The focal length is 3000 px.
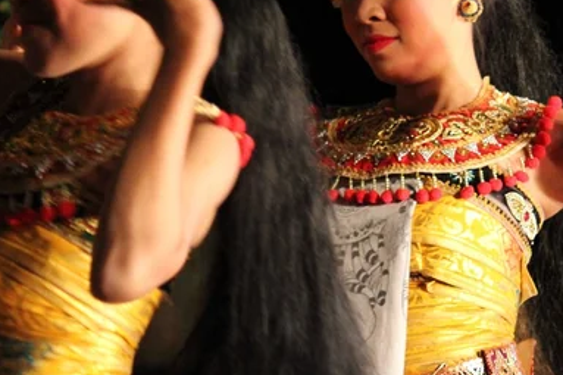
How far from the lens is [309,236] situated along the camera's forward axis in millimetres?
3422

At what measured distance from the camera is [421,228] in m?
4.37

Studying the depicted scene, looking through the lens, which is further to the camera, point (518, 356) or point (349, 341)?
point (518, 356)

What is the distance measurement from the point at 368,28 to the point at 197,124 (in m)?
1.31

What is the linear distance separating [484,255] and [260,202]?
107 cm

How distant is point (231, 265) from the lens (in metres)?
3.34

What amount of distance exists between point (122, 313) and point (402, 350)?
38.8 inches

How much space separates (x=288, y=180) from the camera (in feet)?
11.2

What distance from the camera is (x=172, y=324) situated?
396 centimetres

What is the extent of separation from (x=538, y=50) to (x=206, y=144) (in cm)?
193

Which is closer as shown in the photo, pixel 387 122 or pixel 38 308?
pixel 38 308

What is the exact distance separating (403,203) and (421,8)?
0.31 meters

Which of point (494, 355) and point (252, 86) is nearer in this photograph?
point (252, 86)

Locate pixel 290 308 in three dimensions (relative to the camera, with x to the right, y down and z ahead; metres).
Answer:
(0.01, 0.13, 3.34)

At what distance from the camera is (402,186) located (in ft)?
14.6

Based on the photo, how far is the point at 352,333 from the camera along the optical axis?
3.46 metres

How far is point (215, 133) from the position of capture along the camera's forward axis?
3209 mm

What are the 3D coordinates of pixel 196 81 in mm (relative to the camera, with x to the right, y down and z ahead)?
(-84, -104, 2949)

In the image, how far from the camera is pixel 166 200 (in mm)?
2921

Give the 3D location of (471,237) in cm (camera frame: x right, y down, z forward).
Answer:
(28, 7, 437)

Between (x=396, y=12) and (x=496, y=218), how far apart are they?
1.13ft
